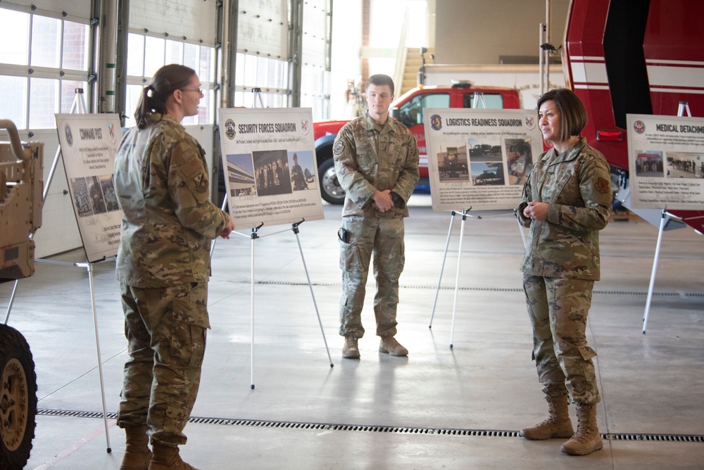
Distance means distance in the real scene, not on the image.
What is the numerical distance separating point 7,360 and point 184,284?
83cm

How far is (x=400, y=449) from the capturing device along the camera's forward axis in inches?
159

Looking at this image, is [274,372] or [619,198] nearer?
[274,372]

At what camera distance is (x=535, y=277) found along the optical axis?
13.3ft

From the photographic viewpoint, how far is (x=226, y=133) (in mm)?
5027

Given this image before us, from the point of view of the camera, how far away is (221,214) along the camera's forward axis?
3416mm

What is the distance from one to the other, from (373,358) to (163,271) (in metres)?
2.60

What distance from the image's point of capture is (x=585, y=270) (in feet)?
12.7

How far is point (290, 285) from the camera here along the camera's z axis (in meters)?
8.20

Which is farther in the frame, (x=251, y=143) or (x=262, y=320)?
(x=262, y=320)

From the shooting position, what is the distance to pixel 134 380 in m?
3.52

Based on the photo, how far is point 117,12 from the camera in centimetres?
1006

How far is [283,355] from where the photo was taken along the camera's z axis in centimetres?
569

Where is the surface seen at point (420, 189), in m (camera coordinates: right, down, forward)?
(1.44, -0.95, 17.41)

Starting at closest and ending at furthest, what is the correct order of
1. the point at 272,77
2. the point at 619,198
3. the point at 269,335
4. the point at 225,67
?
the point at 269,335
the point at 619,198
the point at 225,67
the point at 272,77

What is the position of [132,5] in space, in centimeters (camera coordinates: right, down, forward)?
(-287, -300, 1088)

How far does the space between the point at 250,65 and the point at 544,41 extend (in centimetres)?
870

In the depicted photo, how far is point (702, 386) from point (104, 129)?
386cm

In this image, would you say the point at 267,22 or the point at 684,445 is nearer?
the point at 684,445

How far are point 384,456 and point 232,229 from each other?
1.30m

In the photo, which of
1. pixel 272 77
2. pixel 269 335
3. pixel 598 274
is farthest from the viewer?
pixel 272 77

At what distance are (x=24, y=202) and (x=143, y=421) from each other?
3.47ft

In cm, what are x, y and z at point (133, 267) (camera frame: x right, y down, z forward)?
(-88, 13, 335)
